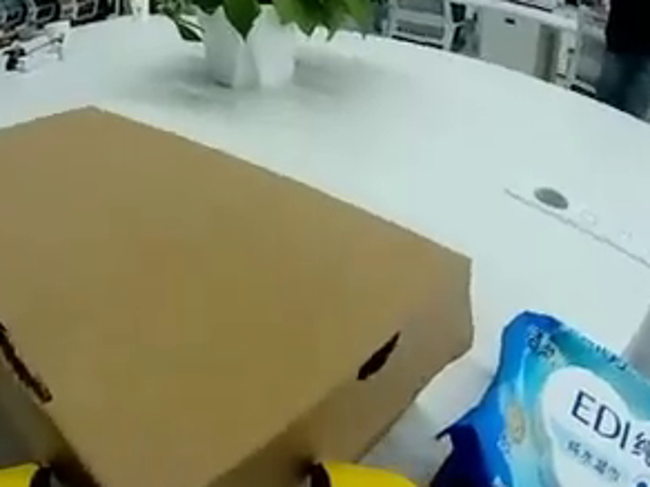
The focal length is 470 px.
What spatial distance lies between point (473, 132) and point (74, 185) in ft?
1.634

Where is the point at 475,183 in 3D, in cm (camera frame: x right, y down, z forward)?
(15.2, -5.9, 44.8)

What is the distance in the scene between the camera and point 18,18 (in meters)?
4.602

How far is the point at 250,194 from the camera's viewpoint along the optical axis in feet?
0.633

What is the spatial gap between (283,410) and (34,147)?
22.2 centimetres

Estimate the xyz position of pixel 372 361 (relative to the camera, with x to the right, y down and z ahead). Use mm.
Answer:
(14, 31, 125)

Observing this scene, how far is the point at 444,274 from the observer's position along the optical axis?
160 mm

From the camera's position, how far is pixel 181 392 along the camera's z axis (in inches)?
4.07

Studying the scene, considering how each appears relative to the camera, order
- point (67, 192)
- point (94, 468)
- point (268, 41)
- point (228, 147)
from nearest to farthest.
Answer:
1. point (94, 468)
2. point (67, 192)
3. point (228, 147)
4. point (268, 41)

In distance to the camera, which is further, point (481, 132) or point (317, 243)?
point (481, 132)

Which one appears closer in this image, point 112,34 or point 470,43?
point 112,34

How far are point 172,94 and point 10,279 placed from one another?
22.33 inches

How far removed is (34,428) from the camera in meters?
0.102

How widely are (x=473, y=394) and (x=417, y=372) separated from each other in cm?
10.3

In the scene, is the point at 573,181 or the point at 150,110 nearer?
the point at 573,181

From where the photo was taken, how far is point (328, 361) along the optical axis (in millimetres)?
119

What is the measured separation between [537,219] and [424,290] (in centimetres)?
30.6

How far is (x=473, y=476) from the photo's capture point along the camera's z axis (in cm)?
16.5

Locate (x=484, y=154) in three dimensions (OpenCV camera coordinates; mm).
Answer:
(187, -100, 513)

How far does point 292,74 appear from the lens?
0.740 m

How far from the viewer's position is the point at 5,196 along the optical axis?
0.586ft

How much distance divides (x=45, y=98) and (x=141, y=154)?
1.963 ft

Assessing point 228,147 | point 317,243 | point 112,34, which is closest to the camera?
point 317,243
